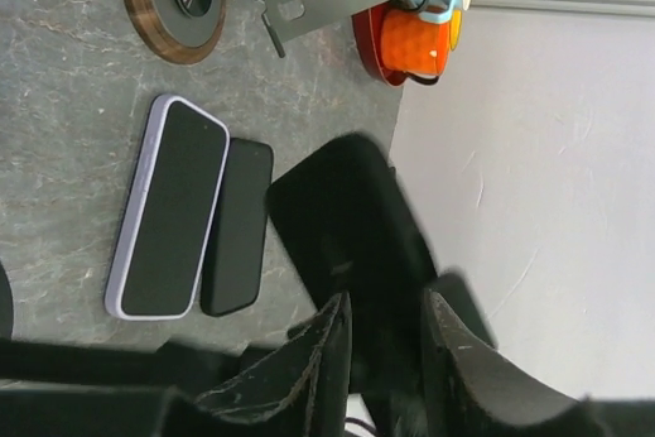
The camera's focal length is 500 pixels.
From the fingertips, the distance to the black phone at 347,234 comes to 4.2 centimeters.
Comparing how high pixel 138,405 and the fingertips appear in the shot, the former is lower.
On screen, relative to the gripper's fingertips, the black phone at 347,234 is higher.
